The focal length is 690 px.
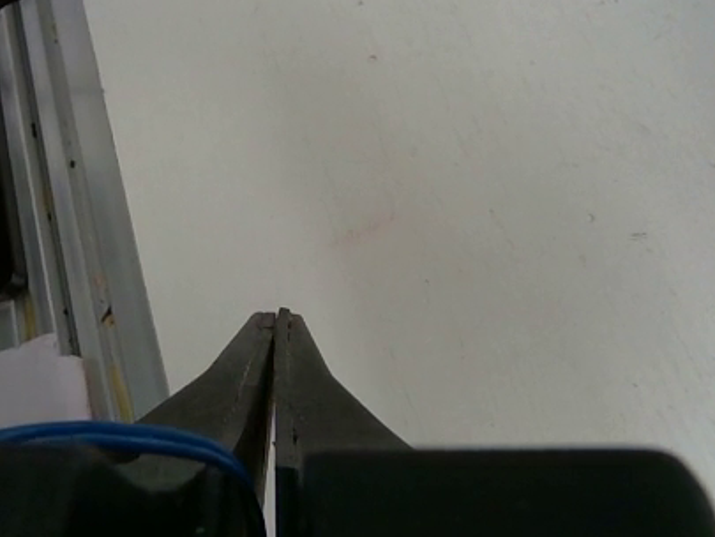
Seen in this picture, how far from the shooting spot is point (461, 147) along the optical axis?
309 mm

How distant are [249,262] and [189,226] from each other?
3.5 centimetres

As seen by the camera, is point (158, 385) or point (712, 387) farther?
point (158, 385)

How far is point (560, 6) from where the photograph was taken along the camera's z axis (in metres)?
0.327

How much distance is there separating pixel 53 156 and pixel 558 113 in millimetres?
248

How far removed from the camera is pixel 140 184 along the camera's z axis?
0.323 metres

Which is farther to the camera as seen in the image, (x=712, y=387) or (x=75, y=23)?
(x=75, y=23)

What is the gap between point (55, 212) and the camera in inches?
13.12

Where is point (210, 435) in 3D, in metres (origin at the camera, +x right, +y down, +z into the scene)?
(-0.018, 0.020, 0.084)

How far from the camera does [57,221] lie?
1.086ft

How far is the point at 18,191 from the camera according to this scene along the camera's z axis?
330mm

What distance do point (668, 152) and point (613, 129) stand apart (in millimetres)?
24

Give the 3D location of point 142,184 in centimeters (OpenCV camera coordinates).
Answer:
(-10.3, -4.0, 32.3)

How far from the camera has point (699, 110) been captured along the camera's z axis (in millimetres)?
302

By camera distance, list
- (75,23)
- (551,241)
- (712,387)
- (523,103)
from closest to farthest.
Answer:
(712,387)
(551,241)
(523,103)
(75,23)

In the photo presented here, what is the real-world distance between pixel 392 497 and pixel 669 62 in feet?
1.063

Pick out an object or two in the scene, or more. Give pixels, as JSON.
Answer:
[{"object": "thin blue cord", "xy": [92, 435]}]

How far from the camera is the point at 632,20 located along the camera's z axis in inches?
12.59
